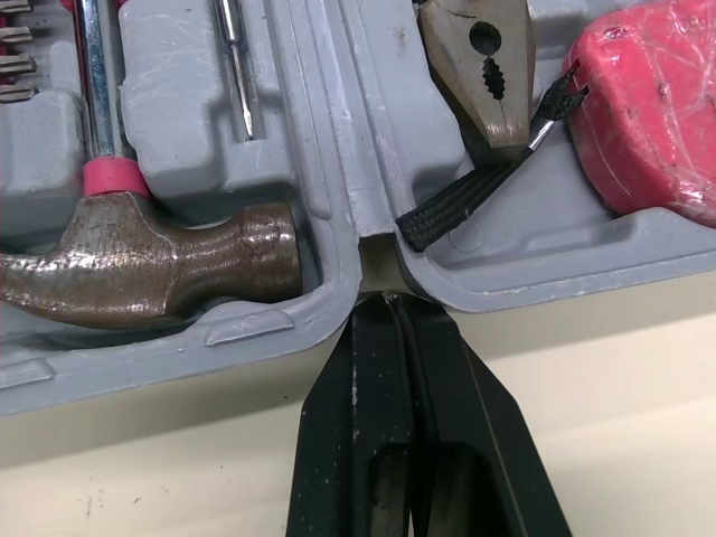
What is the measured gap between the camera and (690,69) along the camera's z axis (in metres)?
0.096

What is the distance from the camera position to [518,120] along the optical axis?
94 millimetres

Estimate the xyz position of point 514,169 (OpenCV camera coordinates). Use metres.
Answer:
(0.035, -0.023, 0.099)

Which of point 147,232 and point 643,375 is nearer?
point 147,232

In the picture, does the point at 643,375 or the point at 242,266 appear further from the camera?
the point at 643,375

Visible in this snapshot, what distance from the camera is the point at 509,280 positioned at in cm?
8.4

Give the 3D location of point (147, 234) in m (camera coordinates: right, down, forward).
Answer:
(-0.040, -0.007, 0.082)

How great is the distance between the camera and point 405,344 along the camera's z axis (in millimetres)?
82

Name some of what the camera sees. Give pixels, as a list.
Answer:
- hinge notch (382, 260)

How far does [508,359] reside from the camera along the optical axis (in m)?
0.102

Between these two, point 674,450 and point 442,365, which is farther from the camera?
point 674,450

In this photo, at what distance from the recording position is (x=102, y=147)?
0.089m

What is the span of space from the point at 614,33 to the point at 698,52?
0.061 feet

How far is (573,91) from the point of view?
0.341 feet

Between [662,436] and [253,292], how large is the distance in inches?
3.87

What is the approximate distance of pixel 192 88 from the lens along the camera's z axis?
91mm

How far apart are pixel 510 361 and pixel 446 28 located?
0.255 ft

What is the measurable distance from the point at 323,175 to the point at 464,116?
0.035 metres
